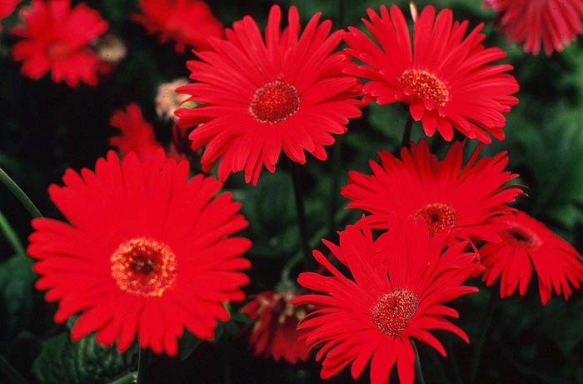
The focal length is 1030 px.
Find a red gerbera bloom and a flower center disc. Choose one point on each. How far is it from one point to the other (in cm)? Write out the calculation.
Red gerbera bloom: at (140, 252), depth ≈ 46.9 cm
Flower center disc: at (143, 266), depth ≈ 46.1 cm
Difference across the image ≈ 0.6 cm
Depth difference = 46.9 − 46.1 = 0.8 cm
Distance = √(difference across the image² + depth difference²) = √(0.6² + 0.8²) = 1.0 cm
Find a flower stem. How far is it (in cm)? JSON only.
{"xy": [300, 209], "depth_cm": 52.5}
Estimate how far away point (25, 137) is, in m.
0.70
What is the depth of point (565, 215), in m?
0.70
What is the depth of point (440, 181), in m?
0.51
